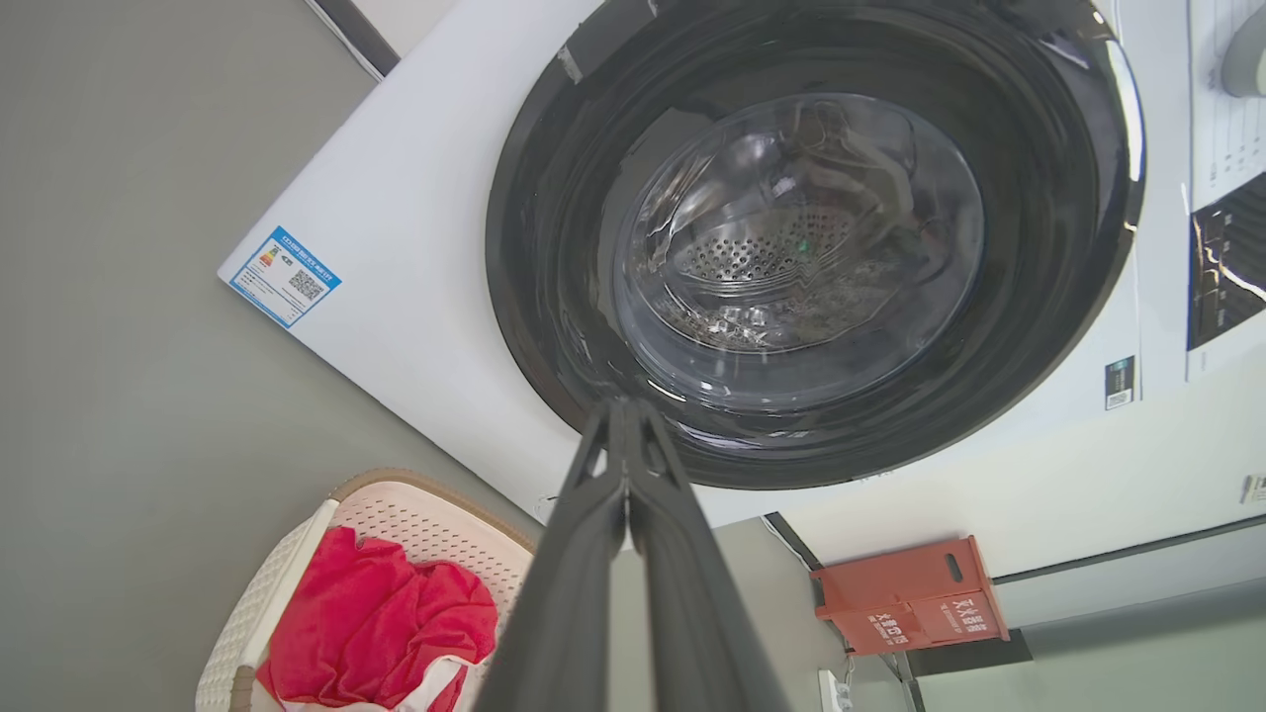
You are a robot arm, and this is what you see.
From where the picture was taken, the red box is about 1.22 metres away.
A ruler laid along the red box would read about 0.44 metres.
